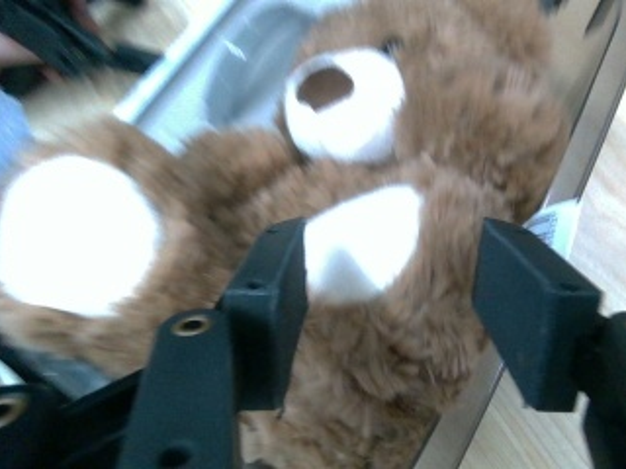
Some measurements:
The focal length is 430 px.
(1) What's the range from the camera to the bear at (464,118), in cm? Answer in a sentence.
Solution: That's 16 centimetres.
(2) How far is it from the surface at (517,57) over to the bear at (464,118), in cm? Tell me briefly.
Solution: Best guess: 5 centimetres.
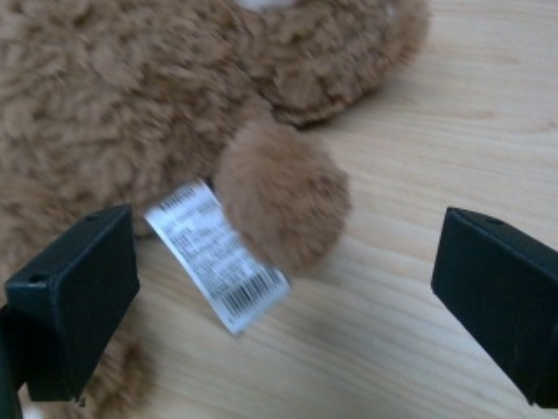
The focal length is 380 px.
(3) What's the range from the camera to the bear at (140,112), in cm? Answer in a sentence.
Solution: That's 17 centimetres.
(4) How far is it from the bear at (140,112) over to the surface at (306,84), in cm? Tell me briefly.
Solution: Best guess: 9 centimetres.
